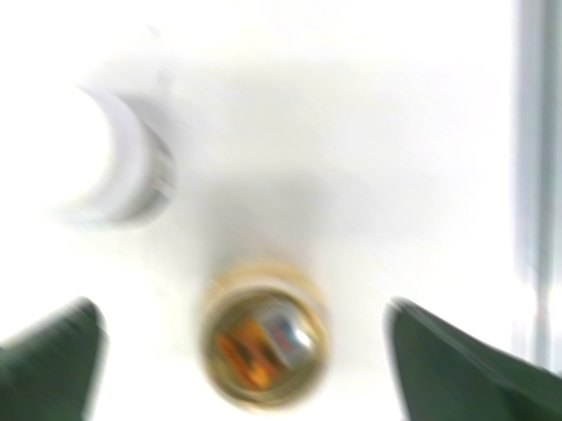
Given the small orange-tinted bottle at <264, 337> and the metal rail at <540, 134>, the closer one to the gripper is the small orange-tinted bottle.
